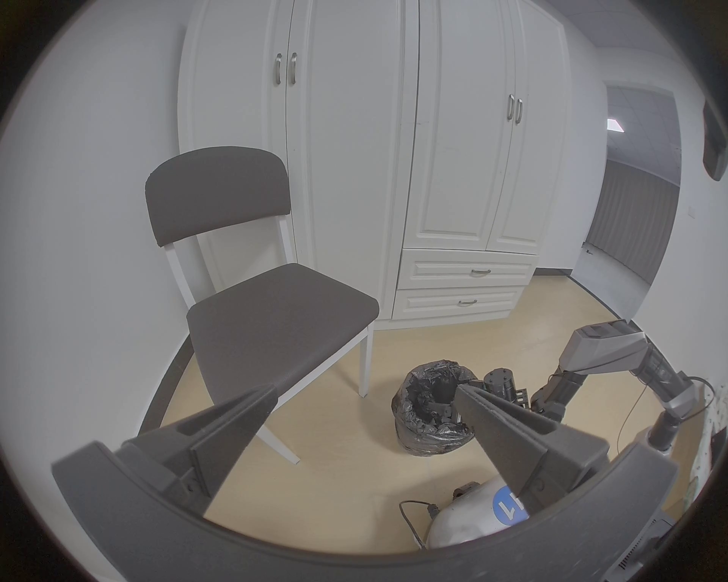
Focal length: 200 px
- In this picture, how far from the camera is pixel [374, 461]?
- 492 mm.
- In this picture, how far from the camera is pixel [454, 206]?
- 663 mm.
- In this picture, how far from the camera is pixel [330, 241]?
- 693 mm.
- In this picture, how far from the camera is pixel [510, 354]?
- 843 mm.
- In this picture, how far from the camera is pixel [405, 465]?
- 477 mm.
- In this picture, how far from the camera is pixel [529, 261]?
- 832 mm.
